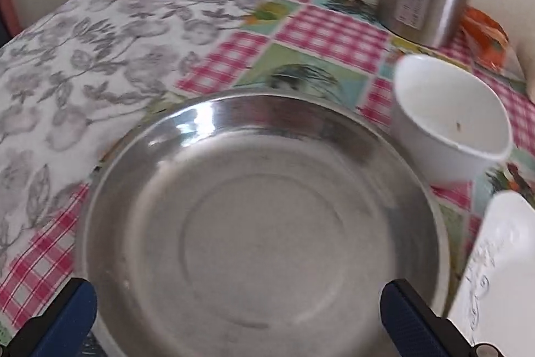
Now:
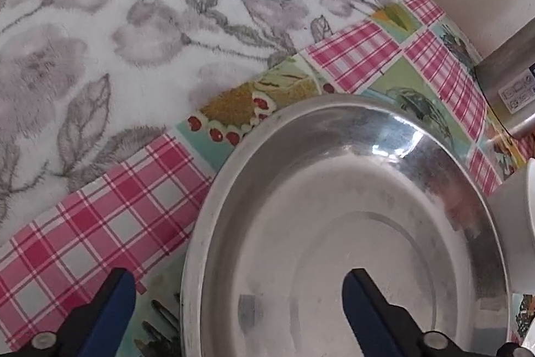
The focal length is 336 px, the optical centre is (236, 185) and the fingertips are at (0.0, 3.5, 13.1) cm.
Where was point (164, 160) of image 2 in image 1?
[84, 198]
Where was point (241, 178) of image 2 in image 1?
[99, 200]
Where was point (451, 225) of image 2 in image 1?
[340, 154]
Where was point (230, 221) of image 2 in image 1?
[103, 227]
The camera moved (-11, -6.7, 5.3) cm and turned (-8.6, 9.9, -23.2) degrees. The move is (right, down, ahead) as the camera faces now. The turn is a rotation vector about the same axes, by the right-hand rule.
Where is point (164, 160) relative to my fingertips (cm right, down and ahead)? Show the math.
Same point in image 1: (84, 198)
Lens distortion: too large to triangulate
Estimated depth ≈ 16.1 cm
Right of the camera = (x − centre x) × depth ÷ focal length = (164 − 236) × 16.1 ÷ 336 = -3.5 cm
Down from the camera = (y − centre y) × depth ÷ focal length = (160 − 185) × 16.1 ÷ 336 = -1.2 cm
Offset = (right, down, depth) − fingertips = (-3.5, -1.2, 16.1) − (0.0, 3.5, 13.1) = (-3.5, -4.7, 3.0) cm
Would closing now pinch that exact spot? no
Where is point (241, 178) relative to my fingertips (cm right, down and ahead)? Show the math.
Same point in image 1: (99, 200)
Lens distortion: small
Without the rotation = (99, 200) rotated by (8.6, -9.9, 23.2) degrees = (40, 76)
Parallax in x = 40 − 241 = -201 px
Pixels from centre = 40 − 236 = -196 px
Depth = (focal length × move right − pixels from centre × move ahead) ÷ parallax = (336 × (-11) − (-196) × 5.3) ÷ (-201) = (-3696 − (-1038.8)) ÷ (-201) = -2657.2 ÷ (-201) = 13.2 cm
Right of the camera = (x − centre x) × depth ÷ focal length = (241 − 236) × 13.2 ÷ 336 = 0.2 cm
Down from the camera = (y − centre y) × depth ÷ focal length = (178 − 185) × 13.2 ÷ 336 = -0.3 cm
Offset = (right, down, depth) − fingertips = (0.2, -0.3, 13.2) − (0.0, 3.5, 13.1) = (0.2, -3.8, 0.1) cm
Would closing now pinch that exact spot? no
